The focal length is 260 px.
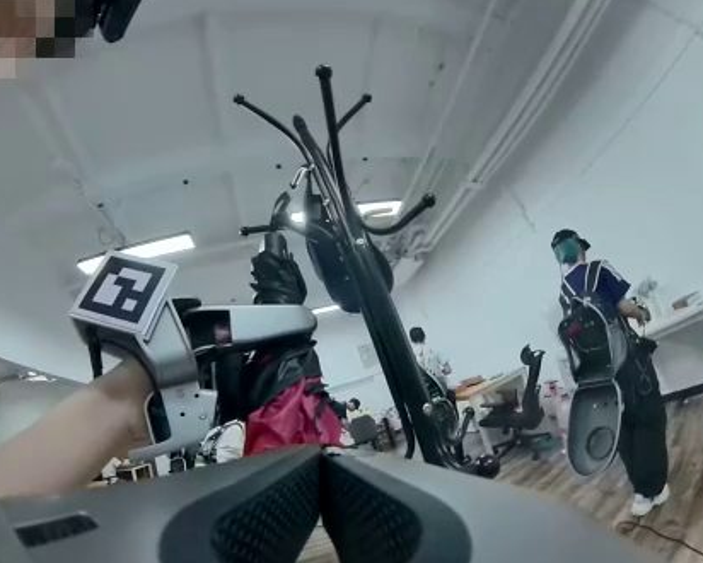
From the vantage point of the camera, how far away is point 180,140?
2.121 m

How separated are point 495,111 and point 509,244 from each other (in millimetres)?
1527

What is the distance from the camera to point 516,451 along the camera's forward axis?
219.7 centimetres

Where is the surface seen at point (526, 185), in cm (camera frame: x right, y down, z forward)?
(195.6, -110.7, 260.9)

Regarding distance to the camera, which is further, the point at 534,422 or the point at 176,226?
the point at 176,226

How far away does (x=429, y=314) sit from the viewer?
4611 millimetres

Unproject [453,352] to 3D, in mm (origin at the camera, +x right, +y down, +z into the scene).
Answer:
(1710, 1142, 4090)

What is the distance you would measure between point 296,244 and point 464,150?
2630 mm

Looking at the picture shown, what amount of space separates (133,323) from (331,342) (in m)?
5.290

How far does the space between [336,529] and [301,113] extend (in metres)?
3.040

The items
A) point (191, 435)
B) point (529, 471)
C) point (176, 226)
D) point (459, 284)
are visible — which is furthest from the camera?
point (459, 284)

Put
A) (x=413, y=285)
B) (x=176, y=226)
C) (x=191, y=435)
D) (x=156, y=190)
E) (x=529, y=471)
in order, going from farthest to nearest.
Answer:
(x=413, y=285)
(x=176, y=226)
(x=156, y=190)
(x=529, y=471)
(x=191, y=435)

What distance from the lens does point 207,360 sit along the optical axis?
167 mm

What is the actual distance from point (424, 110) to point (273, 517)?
360.5 centimetres

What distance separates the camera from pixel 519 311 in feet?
9.458

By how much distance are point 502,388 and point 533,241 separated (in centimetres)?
172.5

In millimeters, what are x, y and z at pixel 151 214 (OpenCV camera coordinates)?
(-2389, -894, 2572)

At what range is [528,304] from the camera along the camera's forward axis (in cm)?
276.4

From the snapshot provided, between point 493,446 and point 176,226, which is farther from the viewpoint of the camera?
point 176,226

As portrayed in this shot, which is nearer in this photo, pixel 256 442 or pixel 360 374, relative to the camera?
pixel 256 442

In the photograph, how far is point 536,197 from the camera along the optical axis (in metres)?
2.518

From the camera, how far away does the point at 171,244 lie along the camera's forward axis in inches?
83.75

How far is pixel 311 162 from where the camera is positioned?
0.477 metres
